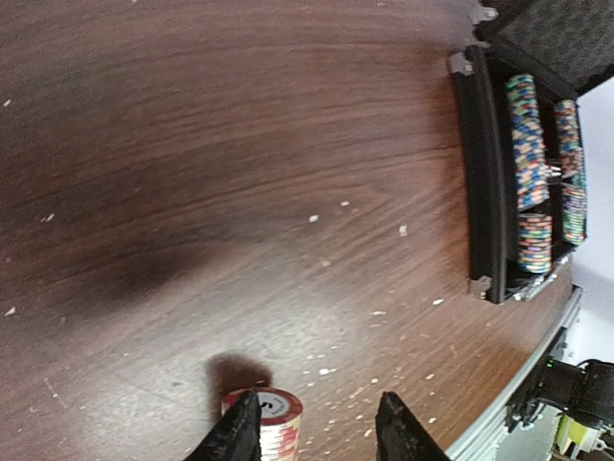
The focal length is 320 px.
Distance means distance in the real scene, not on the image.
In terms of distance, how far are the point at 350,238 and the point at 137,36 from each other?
0.16m

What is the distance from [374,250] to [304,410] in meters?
0.11

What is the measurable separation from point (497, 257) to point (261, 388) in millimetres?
193

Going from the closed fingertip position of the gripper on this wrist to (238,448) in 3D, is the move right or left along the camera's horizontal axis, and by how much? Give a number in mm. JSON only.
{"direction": "left", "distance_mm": 20}

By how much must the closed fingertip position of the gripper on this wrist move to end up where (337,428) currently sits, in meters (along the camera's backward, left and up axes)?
(-0.099, -0.014, -0.074)

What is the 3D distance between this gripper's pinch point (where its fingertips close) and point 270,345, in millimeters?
75

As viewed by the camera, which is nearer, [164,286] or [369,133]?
[164,286]

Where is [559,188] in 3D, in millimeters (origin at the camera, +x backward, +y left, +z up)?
(-320, -305, 64)

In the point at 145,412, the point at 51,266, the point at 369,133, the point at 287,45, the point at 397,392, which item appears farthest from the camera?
the point at 397,392

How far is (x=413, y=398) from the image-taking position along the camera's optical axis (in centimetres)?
22.8

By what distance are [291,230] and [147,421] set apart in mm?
126

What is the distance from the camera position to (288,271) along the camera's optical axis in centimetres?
16.6

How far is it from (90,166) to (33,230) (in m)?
0.04

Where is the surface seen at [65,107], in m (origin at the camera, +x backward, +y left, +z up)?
(-0.104, 0.110, 0.058)

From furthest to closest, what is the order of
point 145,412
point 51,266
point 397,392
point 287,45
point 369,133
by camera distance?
point 397,392 > point 369,133 > point 287,45 > point 145,412 > point 51,266

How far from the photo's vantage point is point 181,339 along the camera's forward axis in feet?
0.46

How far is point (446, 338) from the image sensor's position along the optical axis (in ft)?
0.79

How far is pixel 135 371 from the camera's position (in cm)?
12.9

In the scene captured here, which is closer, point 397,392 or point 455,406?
point 397,392

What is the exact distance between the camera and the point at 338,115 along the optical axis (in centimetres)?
17.3

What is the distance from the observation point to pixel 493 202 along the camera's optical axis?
21.7 centimetres

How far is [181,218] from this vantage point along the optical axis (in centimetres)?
13.7

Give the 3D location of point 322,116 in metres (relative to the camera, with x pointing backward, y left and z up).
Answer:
(-0.168, -0.004, 0.067)

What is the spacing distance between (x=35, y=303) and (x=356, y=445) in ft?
0.72

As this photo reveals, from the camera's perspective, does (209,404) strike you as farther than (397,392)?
No

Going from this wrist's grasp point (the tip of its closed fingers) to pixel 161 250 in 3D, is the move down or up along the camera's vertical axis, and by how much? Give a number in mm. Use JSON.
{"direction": "up", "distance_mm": 48}

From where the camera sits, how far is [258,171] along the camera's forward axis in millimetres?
153
